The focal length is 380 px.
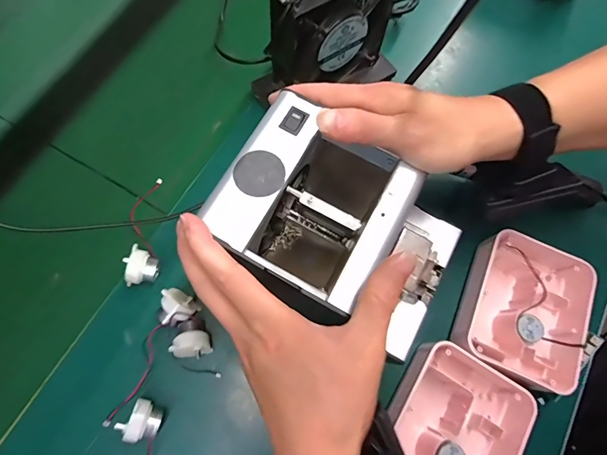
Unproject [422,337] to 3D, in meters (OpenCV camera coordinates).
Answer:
(0.118, 0.109, 0.377)

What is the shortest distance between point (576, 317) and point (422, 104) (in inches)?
10.22

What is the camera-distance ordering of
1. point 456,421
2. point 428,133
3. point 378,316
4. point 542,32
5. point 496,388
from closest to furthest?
point 378,316 < point 428,133 < point 456,421 < point 496,388 < point 542,32

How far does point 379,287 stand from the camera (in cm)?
21.2

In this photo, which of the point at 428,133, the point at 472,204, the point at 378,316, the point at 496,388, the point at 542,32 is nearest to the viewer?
the point at 378,316

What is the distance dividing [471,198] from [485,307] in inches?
4.60

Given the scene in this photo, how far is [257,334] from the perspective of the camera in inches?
8.68

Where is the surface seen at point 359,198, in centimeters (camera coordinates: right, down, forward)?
(4.8, -2.6, 32.9)

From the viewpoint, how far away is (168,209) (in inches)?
16.37

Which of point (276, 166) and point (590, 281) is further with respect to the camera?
point (590, 281)

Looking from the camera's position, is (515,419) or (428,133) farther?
(515,419)

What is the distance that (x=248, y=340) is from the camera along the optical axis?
0.733ft

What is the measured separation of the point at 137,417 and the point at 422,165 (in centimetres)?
30.2

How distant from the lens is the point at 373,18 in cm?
37.8

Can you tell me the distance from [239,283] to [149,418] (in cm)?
18.2

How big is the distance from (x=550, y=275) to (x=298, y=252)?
0.859 feet

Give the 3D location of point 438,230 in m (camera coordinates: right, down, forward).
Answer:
(0.114, 0.002, 0.321)

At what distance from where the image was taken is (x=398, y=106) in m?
0.254

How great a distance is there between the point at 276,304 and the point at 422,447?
0.219 meters

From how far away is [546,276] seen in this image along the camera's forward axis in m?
0.393

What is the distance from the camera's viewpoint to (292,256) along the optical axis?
34.6 cm

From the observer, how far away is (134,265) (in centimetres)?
35.0
